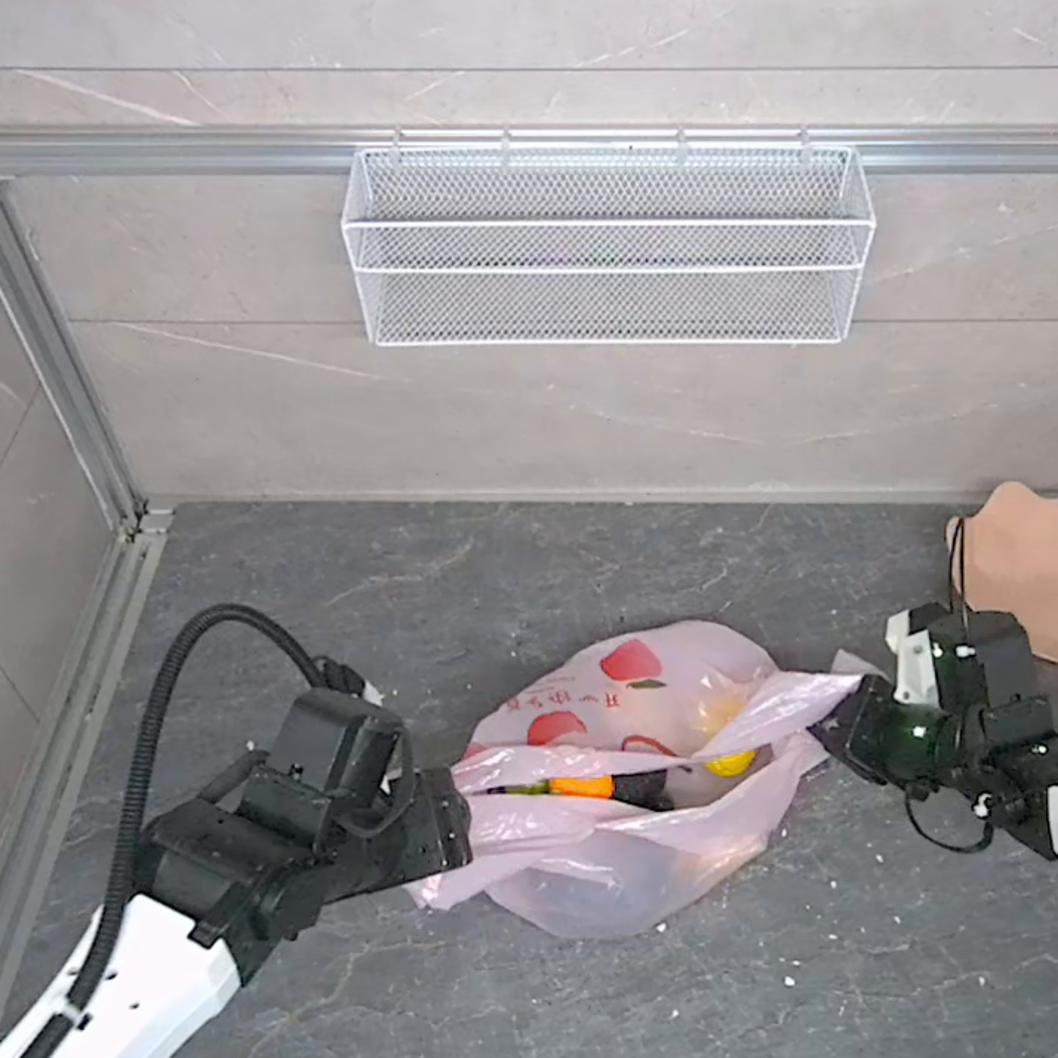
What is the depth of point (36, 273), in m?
1.023
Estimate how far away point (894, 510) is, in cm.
122.8
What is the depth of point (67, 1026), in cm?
46.2
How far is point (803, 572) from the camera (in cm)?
117.2
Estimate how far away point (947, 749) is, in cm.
76.0
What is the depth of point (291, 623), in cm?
112.1
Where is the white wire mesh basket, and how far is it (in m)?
(749, 263), 0.951 m
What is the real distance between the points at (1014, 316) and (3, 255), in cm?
96.7
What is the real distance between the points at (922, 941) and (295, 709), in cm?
59.2
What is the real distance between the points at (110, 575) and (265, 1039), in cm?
60.4
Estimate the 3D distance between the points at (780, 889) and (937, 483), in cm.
54.9
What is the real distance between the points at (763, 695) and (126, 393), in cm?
75.9
